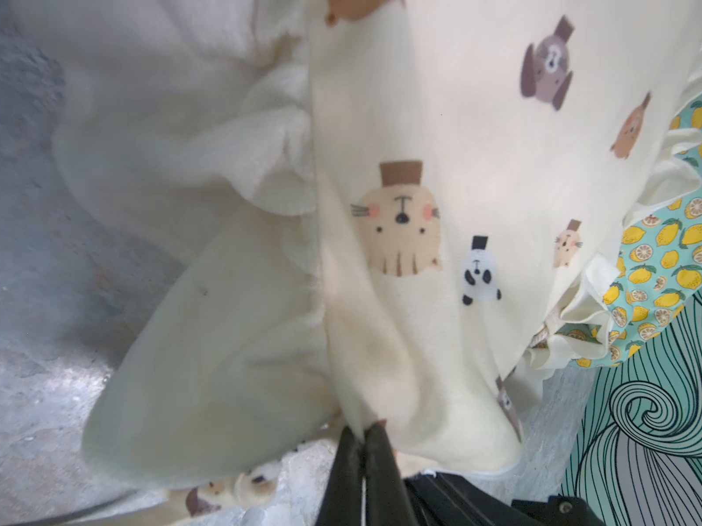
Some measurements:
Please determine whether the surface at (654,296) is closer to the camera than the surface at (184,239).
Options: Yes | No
No
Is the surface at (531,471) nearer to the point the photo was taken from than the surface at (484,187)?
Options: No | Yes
No
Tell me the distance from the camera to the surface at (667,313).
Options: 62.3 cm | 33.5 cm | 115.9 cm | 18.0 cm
33.5 cm
